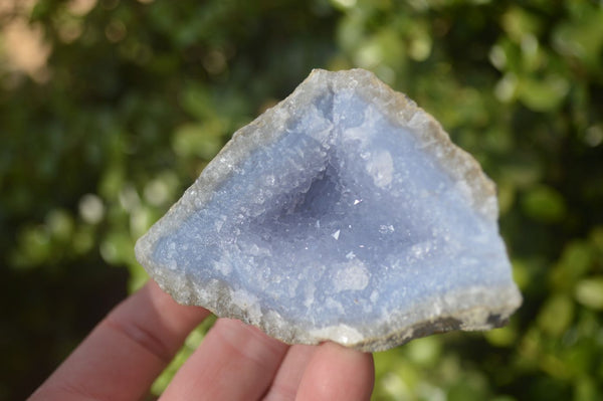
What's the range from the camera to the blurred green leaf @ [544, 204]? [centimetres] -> 40.1 cm
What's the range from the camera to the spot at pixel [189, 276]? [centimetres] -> 34.2 cm
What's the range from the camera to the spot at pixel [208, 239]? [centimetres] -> 34.4 cm
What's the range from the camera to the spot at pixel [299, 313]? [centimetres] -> 33.4 cm
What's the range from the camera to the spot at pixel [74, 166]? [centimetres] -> 51.5 cm
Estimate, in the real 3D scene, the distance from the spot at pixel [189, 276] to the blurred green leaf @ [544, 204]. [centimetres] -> 16.7 cm
